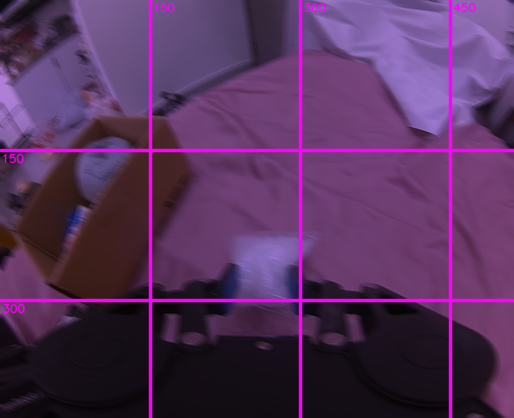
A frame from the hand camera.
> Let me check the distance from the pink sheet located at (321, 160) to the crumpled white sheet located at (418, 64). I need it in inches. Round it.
16 in
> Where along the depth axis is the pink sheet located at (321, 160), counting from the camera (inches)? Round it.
11 in
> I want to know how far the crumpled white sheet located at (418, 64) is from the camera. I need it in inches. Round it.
15 in
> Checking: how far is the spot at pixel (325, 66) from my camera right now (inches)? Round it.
17 in
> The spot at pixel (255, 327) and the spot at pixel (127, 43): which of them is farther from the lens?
The spot at pixel (127, 43)
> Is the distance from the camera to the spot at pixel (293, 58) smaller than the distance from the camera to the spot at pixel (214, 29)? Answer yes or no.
Yes
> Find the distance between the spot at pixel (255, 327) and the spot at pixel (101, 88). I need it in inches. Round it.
62 in
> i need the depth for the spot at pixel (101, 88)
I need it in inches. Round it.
42 in
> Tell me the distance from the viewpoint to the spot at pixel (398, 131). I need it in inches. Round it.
12 in
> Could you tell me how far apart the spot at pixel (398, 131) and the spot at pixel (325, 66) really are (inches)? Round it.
9 in
